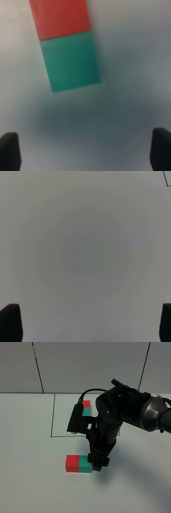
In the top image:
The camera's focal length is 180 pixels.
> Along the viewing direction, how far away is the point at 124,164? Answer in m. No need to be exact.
0.21 meters
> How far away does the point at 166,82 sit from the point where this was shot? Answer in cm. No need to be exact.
20 centimeters
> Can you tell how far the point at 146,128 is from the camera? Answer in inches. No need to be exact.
8 inches
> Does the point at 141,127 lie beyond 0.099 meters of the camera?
yes
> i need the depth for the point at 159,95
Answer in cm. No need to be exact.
20 centimeters
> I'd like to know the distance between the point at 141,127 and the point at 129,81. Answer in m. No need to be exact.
0.05 meters
